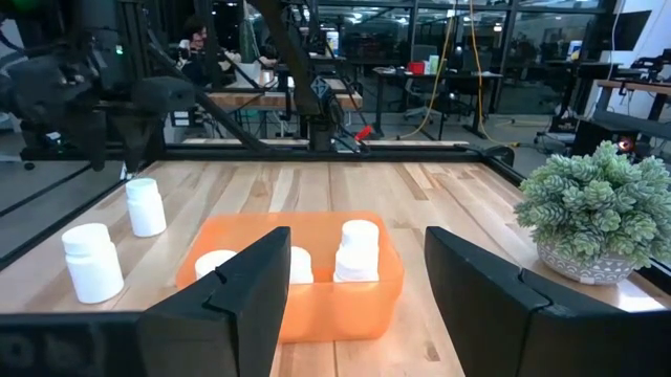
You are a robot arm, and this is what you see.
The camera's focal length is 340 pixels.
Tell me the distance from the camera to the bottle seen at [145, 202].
It's about 440 millimeters away.

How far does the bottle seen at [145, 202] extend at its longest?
Around 79 millimeters, longest side.

